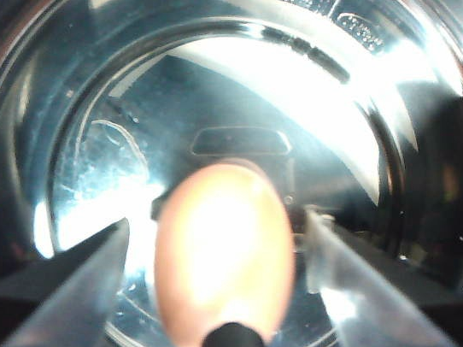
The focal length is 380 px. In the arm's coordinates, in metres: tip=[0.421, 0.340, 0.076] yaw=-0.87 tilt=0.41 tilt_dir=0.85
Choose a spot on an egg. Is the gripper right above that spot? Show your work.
Egg: pixel (223, 257)
Going straight down, the gripper lands at: (227, 222)
Gap right in the picture ≈ 0.001 m
Gap up in the picture ≈ -0.003 m
Picture right, in the arm's axes = (cos(yaw), sin(yaw)) = (cos(-0.87), sin(-0.87)) = (0.645, -0.764)
Picture up, in the arm's axes = (-sin(yaw), cos(yaw)) = (0.764, 0.645)
Move = gap right × picture right + gap up × picture up = 0.001 × (0.645, -0.764) + (-0.003) × (0.764, 0.645) = (-0.002, -0.003) m
Goal = tip + move = (0.421, 0.340) + (-0.002, -0.003) = (0.419, 0.337) m
Distance to move = √((-0.002)² + (-0.003)²) = 0.004 m
Lined up (within 0.02 m)? 0.004 < 0.02, so yes
